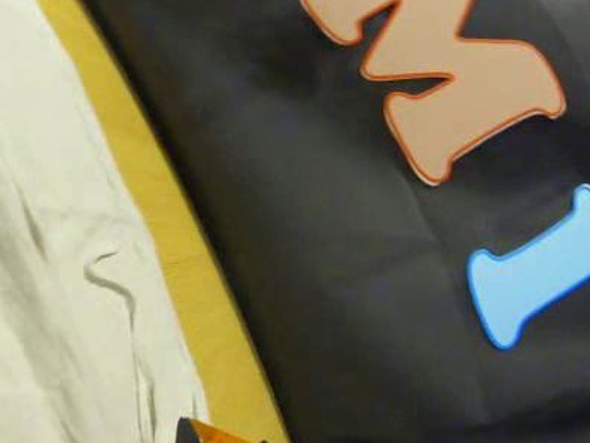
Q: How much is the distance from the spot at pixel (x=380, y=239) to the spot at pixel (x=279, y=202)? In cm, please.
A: 17.0 centimetres.
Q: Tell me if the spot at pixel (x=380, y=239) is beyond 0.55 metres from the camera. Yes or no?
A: Yes.
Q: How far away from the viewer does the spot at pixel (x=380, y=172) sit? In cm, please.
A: 73.4 centimetres.
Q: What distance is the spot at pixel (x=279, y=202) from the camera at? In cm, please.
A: 74.5 centimetres.
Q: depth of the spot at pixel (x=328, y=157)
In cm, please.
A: 74.6 centimetres.
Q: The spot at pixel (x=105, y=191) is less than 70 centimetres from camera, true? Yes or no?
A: Yes.
